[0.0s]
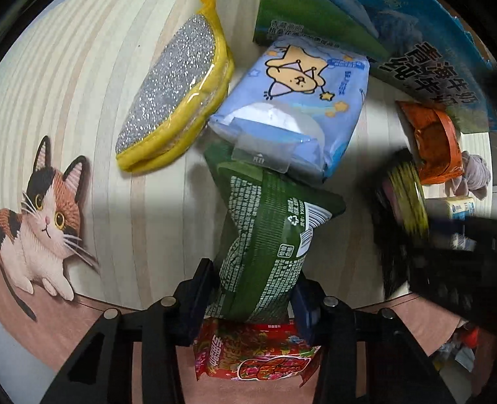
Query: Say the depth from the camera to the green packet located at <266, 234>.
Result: Maybe 87 millimetres.
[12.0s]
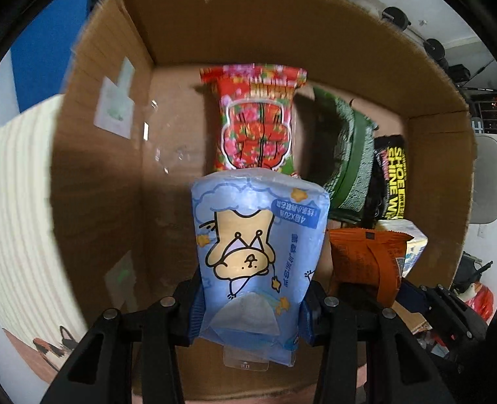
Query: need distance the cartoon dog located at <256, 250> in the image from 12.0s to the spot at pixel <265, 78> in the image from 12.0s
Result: Straight line: 120 millimetres.
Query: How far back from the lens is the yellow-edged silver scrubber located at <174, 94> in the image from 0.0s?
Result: The yellow-edged silver scrubber located at <174, 94> in the image from 0.0s sits about 108 millimetres away.
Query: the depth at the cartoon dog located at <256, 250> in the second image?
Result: The camera is 83 millimetres from the cartoon dog located at <256, 250> in the second image.
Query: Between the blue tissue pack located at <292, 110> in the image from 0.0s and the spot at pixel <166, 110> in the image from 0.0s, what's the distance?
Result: Approximately 76 millimetres.
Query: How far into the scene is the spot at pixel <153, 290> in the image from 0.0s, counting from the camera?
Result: It's about 130 millimetres away.
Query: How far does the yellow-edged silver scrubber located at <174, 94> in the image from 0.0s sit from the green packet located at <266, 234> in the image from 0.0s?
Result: approx 101 millimetres
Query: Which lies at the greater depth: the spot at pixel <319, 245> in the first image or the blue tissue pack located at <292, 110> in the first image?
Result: The spot at pixel <319, 245> in the first image, I'd say.
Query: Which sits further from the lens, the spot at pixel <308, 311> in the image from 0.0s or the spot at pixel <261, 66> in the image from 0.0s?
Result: The spot at pixel <261, 66> in the image from 0.0s is the more distant one.
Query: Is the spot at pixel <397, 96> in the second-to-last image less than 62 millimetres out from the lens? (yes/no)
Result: no
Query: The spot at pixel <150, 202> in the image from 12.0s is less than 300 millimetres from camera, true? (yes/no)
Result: yes
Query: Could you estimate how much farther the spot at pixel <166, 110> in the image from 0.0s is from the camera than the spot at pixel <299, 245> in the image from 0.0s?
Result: Depth difference is 21 millimetres.
